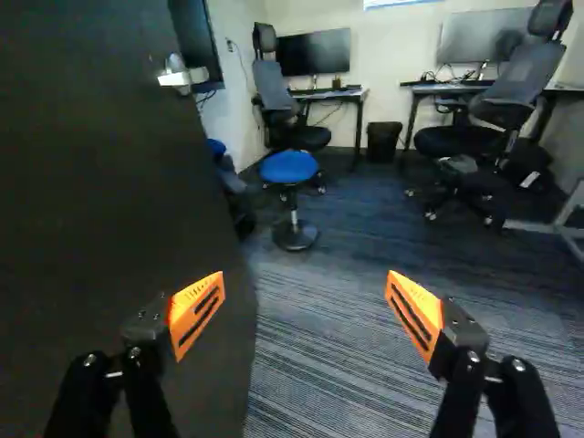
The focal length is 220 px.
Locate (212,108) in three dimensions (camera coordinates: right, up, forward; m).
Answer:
(-0.824, 1.120, 2.024)

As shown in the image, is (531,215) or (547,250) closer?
(547,250)

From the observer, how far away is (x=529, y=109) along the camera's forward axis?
110.2 cm

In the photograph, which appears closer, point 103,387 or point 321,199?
point 103,387

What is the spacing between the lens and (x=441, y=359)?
4.49 inches

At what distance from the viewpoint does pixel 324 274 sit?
1.290 metres

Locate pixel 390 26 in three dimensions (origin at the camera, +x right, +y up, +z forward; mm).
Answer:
(876, 1974, 2082)

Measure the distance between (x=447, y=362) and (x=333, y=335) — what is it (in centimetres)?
98.6

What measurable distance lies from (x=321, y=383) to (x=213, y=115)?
7.418ft

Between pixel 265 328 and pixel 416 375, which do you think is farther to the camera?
pixel 265 328

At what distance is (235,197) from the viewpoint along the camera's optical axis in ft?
6.821

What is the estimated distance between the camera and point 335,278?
1257mm

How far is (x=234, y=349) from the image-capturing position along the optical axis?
2.465 ft

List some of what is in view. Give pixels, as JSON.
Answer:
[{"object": "door", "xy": [118, 228]}]

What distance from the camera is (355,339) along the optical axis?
3.187 feet

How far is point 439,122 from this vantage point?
2388 millimetres

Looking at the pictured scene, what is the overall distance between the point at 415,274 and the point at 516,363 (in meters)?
1.276

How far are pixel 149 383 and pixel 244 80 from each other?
9.268 ft
